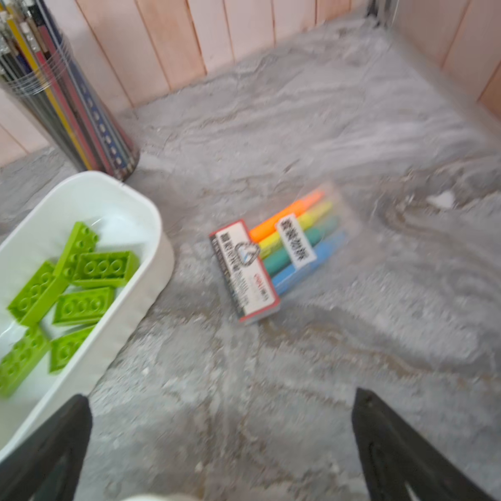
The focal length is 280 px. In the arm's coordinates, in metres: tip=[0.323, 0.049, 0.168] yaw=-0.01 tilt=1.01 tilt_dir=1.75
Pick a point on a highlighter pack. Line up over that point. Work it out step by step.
Highlighter pack: pixel (269, 251)
Going straight down, the gripper lands at: (271, 412)
Error right in the image: about 0.013 m
Error up in the image: about 0.127 m
Image right, in the arm's axes = (cos(yaw), sin(yaw)) = (cos(-0.01), sin(-0.01)) = (1.000, -0.010)
Image up, in the arm's axes = (-sin(yaw), cos(yaw)) = (0.010, 1.000)
Move = error right * image right + error up * image up = 0.013 * (1.000, -0.010) + 0.127 * (0.010, 1.000) = (0.014, 0.127) m
Goal = tip + move = (0.323, 0.049) + (0.014, 0.127) = (0.337, 0.176) m
Distance to move = sqrt(0.014^2 + 0.127^2) = 0.128 m
Lined up to begin with (within 0.02 m)? 0.128 >= 0.02, so no
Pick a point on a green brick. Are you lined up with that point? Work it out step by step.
Green brick: pixel (30, 348)
Going straight down, the gripper lands at: (271, 412)
Error right in the image: about -0.240 m
Error up in the image: about 0.059 m
Image right, in the arm's axes = (cos(yaw), sin(yaw)) = (cos(-0.01), sin(-0.01)) = (1.000, -0.010)
Image up, in the arm's axes = (-sin(yaw), cos(yaw)) = (0.010, 1.000)
Move = error right * image right + error up * image up = -0.240 * (1.000, -0.010) + 0.059 * (0.010, 1.000) = (-0.239, 0.061) m
Goal = tip + move = (0.323, 0.049) + (-0.239, 0.061) = (0.084, 0.110) m
Distance to move = sqrt((-0.239)^2 + 0.061^2) = 0.247 m
Lined up (within 0.02 m)? 0.247 >= 0.02, so no
